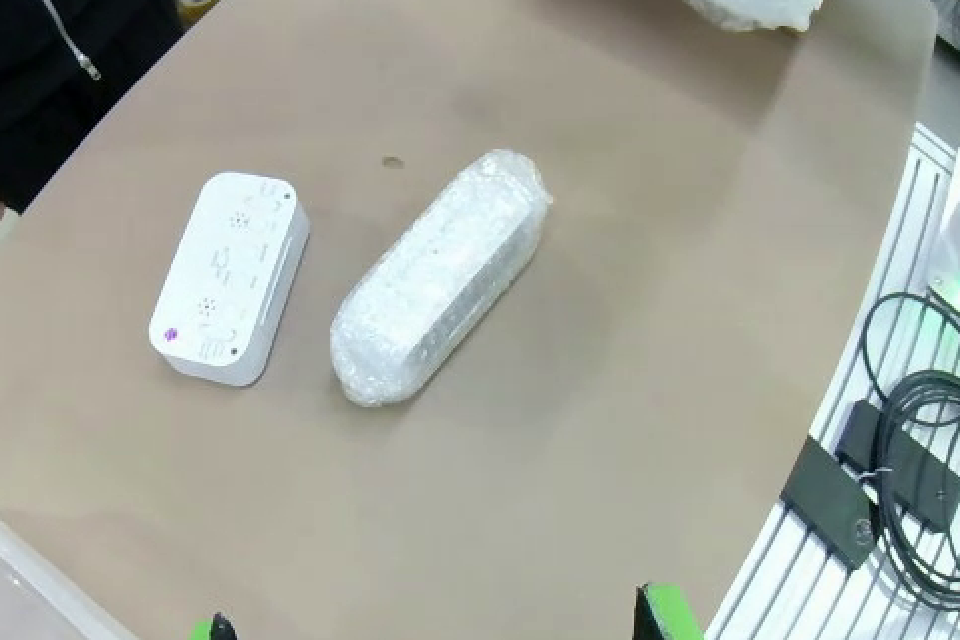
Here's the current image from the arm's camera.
The bare clock has a width of 80 millimeters.
From where the picture was taken, the bare clock is about 445 millimeters away.
